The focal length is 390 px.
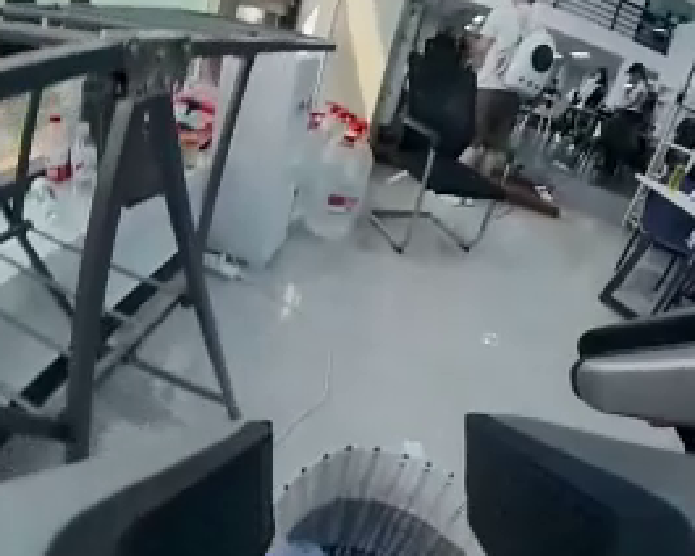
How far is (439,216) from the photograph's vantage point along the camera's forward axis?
98.94 inches

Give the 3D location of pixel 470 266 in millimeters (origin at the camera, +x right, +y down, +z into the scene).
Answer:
(653, -56, 2044)

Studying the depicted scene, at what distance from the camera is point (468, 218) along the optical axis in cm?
259.0

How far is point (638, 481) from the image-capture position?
0.172ft

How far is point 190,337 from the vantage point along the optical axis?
1203mm

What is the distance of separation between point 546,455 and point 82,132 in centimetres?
118.0

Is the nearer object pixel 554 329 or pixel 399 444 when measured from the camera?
pixel 399 444

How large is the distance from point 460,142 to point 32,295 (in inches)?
77.36

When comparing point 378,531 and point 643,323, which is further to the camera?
point 378,531

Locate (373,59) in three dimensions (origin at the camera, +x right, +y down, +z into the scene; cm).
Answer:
(16.5, -140.8, 230.8)

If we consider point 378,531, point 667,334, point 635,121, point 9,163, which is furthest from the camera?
point 635,121

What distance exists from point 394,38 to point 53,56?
2530 mm

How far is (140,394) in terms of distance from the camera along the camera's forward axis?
98.6 cm

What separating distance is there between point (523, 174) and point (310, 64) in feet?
9.966

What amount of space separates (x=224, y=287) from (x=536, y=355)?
126.4 centimetres

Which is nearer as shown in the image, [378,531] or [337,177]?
[378,531]

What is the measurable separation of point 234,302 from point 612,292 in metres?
1.997

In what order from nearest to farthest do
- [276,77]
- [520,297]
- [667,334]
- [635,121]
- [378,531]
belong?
1. [667,334]
2. [378,531]
3. [276,77]
4. [520,297]
5. [635,121]

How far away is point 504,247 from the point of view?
2357 mm

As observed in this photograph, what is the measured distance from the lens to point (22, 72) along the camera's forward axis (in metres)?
0.171

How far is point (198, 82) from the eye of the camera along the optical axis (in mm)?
1359

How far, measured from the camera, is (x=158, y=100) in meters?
0.308

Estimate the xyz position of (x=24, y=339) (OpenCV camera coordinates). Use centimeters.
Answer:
(-71.9, 15.5, 75.7)
